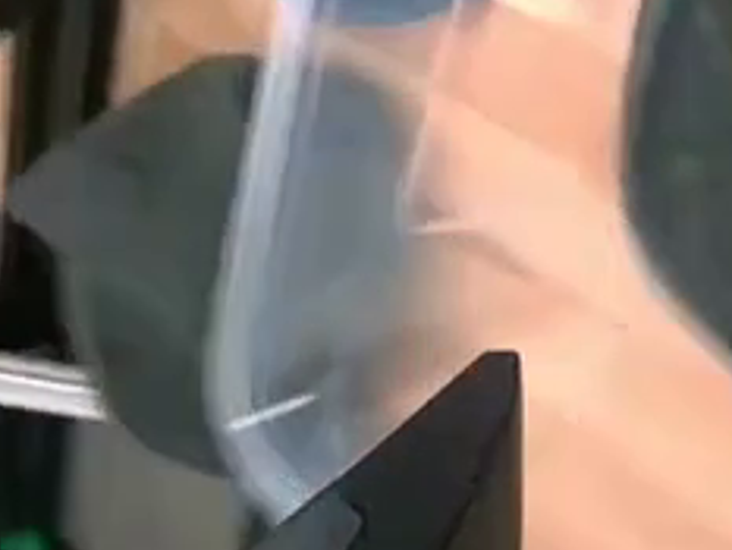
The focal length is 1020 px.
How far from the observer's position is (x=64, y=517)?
735 millimetres

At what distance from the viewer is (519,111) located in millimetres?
374

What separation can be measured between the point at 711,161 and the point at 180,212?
247mm

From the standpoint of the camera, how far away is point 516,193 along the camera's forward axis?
384 mm

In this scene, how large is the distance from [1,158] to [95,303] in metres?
0.195

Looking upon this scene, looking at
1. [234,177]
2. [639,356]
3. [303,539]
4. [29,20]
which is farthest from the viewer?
[29,20]

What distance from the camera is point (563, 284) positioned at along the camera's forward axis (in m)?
0.375

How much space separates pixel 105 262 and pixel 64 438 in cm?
26.7

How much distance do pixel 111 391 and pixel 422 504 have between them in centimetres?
45.4

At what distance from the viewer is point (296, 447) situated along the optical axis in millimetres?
281

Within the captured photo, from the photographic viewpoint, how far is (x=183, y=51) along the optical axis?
0.524 m

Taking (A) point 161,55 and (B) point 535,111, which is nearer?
(B) point 535,111

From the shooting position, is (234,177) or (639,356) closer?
(639,356)

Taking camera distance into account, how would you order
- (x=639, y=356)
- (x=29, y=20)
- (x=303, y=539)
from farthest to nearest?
(x=29, y=20) > (x=639, y=356) > (x=303, y=539)

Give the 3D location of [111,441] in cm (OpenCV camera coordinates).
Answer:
(-14.7, 9.9, 66.5)

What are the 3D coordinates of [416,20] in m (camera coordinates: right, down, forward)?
(0.021, -0.100, 0.404)

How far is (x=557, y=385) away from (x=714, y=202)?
121 millimetres

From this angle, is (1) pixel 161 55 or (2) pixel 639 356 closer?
(2) pixel 639 356

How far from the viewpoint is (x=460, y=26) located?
1.272 ft

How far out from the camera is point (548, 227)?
0.376 m

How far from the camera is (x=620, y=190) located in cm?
33.5

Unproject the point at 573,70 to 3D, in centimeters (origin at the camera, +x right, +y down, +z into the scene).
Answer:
(7.3, -7.2, 35.3)

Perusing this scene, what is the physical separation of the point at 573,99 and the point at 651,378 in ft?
0.337
